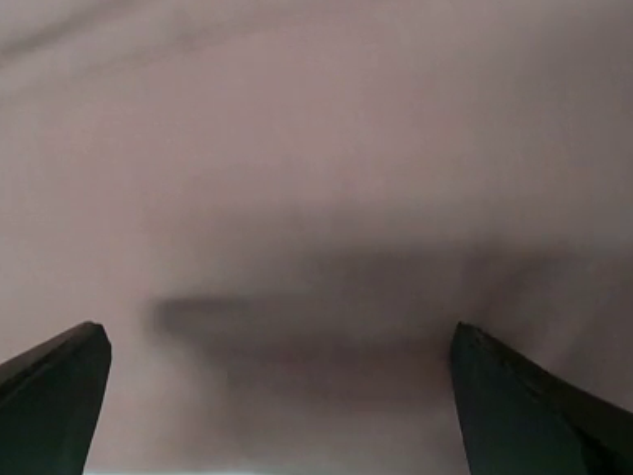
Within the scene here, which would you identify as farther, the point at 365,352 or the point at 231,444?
the point at 231,444

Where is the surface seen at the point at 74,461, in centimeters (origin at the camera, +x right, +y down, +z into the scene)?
(-4.9, 4.5, 12.5)

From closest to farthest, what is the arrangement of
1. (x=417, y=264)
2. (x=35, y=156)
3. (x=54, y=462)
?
(x=54, y=462), (x=417, y=264), (x=35, y=156)

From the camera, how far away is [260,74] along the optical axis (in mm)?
149

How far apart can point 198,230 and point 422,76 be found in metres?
0.07

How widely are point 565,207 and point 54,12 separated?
0.13m

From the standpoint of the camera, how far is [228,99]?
0.505 ft

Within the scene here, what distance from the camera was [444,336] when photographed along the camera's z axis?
154 millimetres

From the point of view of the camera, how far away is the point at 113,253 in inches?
7.14

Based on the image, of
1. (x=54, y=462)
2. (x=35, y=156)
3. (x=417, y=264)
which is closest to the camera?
(x=54, y=462)

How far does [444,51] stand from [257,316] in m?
0.08

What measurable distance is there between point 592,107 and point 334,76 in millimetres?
54

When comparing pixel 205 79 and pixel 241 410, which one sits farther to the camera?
pixel 241 410

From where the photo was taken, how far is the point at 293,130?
0.494 ft

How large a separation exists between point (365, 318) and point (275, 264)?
0.03m

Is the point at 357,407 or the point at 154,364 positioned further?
the point at 154,364

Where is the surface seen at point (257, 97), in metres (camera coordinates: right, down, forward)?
(-0.014, -0.033, 0.151)

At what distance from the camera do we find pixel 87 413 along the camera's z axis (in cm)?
13.3

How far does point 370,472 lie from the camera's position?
0.572ft

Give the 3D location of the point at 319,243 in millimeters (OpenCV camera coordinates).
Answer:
(1, 2, 157)

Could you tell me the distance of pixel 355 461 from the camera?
0.17 meters

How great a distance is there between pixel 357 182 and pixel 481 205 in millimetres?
28

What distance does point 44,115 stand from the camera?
17.5cm
